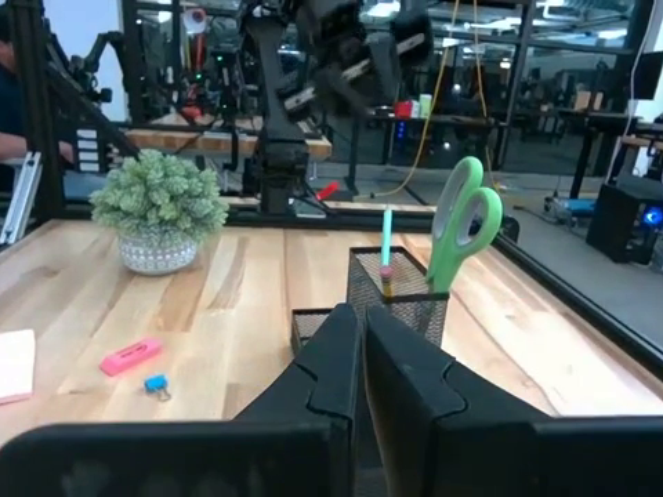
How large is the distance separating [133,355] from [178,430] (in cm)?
39.3

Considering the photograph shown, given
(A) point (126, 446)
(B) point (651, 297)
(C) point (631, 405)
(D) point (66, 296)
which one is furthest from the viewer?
(B) point (651, 297)

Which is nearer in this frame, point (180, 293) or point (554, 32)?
point (180, 293)

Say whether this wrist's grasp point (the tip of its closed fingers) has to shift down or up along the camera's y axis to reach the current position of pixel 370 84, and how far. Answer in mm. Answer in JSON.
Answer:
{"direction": "up", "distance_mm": 191}

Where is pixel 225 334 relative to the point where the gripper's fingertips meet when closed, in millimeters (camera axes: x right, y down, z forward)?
(-113, 67, 330)

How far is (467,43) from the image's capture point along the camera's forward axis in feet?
13.352

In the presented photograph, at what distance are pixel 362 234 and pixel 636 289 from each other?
2714 millimetres

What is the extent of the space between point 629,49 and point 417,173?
213.5 cm

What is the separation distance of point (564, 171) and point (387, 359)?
5.229 m

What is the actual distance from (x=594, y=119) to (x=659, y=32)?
0.970m

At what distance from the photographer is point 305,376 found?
6.8 cm

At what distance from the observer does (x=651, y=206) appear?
2991 mm

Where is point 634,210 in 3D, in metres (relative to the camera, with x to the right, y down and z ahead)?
(2.049, -0.256, 3.026)

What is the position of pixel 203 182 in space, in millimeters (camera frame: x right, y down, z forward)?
(-149, -77, 522)

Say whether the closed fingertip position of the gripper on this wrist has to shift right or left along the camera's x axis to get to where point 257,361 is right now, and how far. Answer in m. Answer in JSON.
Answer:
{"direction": "left", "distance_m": 0.076}

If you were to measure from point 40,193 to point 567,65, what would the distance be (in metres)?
4.704

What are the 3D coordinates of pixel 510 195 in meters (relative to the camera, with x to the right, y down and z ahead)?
(1.865, -0.555, 4.688)

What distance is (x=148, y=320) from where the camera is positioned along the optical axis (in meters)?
0.448

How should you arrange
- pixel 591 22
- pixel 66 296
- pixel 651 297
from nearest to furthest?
pixel 66 296
pixel 651 297
pixel 591 22

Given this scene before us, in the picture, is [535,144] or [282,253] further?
[535,144]

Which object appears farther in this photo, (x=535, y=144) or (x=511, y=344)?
(x=535, y=144)

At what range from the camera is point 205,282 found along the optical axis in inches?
21.14

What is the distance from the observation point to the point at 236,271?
57.4 cm

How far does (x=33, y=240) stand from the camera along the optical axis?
611mm

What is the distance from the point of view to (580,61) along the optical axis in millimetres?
4159

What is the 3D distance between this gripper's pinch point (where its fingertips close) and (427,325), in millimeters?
237

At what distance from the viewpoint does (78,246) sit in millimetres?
608
